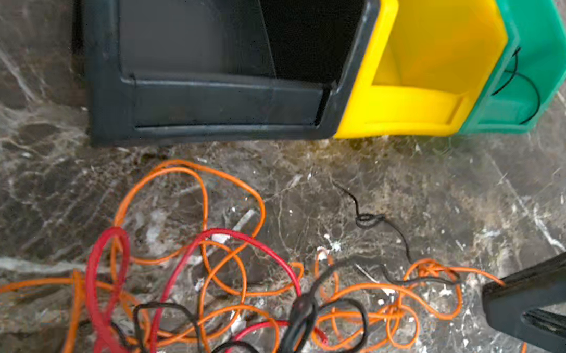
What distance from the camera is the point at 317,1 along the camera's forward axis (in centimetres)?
18.3

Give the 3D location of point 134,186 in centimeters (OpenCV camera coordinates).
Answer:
(-6.8, 0.4, 16.0)

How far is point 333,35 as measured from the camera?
175 millimetres

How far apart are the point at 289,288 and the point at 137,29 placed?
148 millimetres

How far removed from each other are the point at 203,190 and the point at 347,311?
106mm

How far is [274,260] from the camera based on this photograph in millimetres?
188

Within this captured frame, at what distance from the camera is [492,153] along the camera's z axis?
34.1cm

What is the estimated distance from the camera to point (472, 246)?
28.6 cm

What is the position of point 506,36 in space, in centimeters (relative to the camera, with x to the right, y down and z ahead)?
(14.4, -8.4, 22.8)

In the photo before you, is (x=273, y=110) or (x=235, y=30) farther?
(x=235, y=30)

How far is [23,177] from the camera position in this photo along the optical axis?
13.9 cm

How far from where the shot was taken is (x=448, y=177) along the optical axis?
29.2 cm

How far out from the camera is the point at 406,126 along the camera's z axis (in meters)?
0.22

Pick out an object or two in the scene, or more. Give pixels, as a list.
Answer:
- black cable (302, 310)

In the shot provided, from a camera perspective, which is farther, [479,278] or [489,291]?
[479,278]

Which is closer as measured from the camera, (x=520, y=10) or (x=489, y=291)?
(x=489, y=291)

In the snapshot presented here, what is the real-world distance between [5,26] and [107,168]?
0.07m

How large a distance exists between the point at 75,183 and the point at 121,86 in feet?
0.17
